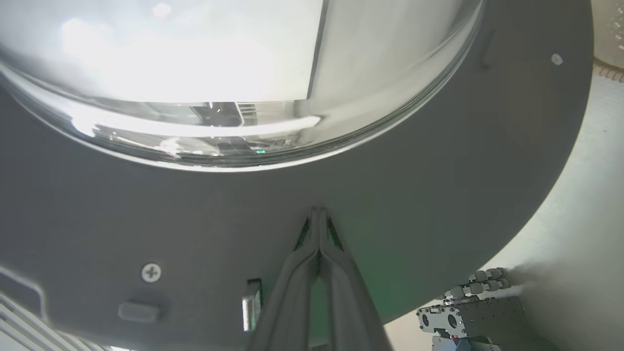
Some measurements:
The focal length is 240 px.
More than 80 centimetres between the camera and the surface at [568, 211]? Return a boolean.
false
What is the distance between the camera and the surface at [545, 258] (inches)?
It's about 14.9 inches away.
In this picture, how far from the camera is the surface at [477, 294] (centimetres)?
About 39.0 centimetres from the camera.
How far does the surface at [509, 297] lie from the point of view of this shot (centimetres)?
It's 40.0 centimetres away.
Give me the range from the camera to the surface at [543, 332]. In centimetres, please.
Looks like 36.6 centimetres.
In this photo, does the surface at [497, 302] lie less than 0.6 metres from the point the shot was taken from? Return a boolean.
true
